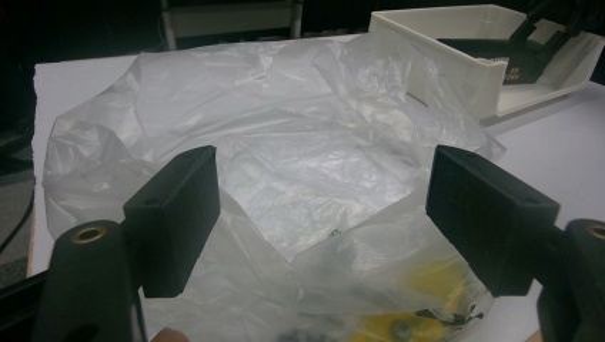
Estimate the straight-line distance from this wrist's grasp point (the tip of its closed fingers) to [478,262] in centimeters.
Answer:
5.3

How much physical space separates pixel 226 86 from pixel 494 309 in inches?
10.76

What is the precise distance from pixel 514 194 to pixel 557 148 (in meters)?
0.382

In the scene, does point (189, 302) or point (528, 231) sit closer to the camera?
point (528, 231)

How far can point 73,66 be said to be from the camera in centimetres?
39.8

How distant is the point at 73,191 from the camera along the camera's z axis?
127 millimetres

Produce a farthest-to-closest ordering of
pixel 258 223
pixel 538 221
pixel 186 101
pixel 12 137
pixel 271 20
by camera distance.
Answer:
pixel 271 20 > pixel 12 137 > pixel 186 101 > pixel 258 223 > pixel 538 221

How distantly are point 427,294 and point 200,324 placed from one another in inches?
4.71

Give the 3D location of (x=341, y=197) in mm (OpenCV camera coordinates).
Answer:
(33, 22, 263)

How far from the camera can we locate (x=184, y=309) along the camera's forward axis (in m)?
0.167

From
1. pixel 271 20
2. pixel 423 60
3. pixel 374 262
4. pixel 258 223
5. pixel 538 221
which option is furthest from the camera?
pixel 271 20

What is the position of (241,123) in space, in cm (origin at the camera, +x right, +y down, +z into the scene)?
(-6.3, -5.0, 32.0)

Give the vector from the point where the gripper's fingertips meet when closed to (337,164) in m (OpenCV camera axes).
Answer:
(0.023, -0.008, 0.184)

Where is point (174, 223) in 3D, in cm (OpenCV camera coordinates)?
(-3.1, 1.3, 7.5)

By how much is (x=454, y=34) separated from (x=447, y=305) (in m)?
0.537

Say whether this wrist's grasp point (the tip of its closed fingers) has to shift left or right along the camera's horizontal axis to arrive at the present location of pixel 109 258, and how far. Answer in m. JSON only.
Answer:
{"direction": "left", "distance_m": 0.048}

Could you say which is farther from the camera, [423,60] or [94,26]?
[94,26]

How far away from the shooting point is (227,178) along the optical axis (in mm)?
264

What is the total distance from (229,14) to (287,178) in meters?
1.735

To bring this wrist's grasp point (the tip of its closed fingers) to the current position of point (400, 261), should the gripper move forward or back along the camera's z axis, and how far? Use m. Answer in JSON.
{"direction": "forward", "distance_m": 0.037}

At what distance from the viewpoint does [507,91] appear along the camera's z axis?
0.478 meters

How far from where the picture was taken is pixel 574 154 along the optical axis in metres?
0.360

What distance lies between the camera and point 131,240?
0.072m

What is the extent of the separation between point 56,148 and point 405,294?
0.188 metres

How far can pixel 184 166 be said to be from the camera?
0.293 ft

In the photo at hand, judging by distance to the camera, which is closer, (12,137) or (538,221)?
(538,221)

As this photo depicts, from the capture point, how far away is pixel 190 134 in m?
0.290
